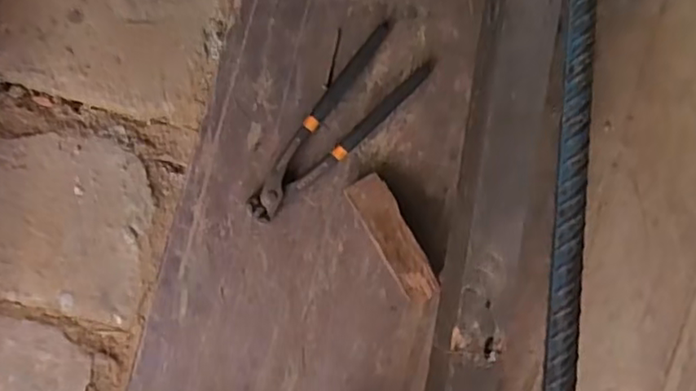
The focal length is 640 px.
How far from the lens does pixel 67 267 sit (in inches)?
24.39

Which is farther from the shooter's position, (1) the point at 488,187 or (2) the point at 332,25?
(2) the point at 332,25

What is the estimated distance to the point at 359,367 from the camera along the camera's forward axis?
25.85 inches

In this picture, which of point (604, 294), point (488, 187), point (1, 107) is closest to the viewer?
point (488, 187)

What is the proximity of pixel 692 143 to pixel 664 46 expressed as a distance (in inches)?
4.14

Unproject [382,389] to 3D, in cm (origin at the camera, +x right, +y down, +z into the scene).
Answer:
(3.6, 20.1, 66.0)

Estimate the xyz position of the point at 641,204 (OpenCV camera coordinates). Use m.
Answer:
(0.307, 0.010, 0.666)

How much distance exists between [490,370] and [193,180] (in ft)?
1.076

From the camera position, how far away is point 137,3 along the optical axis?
607 millimetres

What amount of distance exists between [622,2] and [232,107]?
0.408 meters

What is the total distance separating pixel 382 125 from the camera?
25.14 inches

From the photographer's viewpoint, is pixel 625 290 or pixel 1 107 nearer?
pixel 1 107

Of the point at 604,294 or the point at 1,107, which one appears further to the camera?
the point at 604,294

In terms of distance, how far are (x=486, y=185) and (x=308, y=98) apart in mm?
210

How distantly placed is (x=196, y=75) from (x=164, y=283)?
20.7 centimetres

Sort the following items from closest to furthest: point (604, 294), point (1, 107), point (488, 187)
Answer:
point (488, 187), point (1, 107), point (604, 294)

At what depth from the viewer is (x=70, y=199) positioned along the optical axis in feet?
2.006

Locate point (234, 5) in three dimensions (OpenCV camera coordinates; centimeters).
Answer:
(-11.0, -18.4, 61.6)

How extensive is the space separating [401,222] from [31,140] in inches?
14.26

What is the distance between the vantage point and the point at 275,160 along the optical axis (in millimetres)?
628

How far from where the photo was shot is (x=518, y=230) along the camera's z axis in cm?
51.9

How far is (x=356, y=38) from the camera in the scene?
627mm

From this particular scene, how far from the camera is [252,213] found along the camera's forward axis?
62.1 centimetres
